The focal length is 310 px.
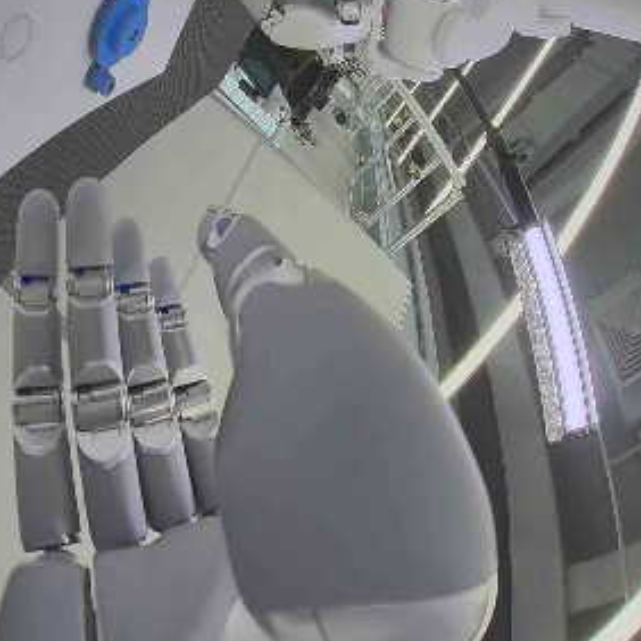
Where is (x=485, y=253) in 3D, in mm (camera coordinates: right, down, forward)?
(1705, -543, 2963)

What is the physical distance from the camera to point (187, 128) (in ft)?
3.675

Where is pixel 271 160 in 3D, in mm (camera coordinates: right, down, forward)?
(-202, -580, 1306)

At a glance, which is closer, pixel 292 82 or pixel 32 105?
pixel 32 105

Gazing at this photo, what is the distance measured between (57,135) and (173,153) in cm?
109.6

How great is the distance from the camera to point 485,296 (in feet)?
9.158

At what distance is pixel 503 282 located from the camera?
268.9 centimetres

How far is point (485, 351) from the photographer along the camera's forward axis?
1.637 m

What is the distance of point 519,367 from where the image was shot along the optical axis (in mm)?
2351

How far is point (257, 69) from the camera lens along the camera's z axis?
172.0cm

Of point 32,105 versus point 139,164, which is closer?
point 32,105

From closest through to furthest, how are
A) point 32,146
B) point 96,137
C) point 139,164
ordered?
point 32,146
point 96,137
point 139,164

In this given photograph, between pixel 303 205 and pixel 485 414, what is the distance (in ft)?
6.715

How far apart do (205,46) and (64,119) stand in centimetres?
32.1

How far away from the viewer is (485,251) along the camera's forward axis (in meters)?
2.976

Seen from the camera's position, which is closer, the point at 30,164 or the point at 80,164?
the point at 30,164

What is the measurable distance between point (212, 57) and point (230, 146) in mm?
784

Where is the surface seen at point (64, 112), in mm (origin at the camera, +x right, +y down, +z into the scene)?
(-202, -144, 172)

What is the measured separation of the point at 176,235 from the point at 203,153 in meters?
0.311

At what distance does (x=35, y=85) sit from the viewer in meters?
0.119

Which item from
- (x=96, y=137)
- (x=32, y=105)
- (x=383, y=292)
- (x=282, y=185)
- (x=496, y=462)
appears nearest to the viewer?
(x=32, y=105)

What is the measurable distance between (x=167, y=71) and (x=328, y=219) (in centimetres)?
115.1

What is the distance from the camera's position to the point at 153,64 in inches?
11.04
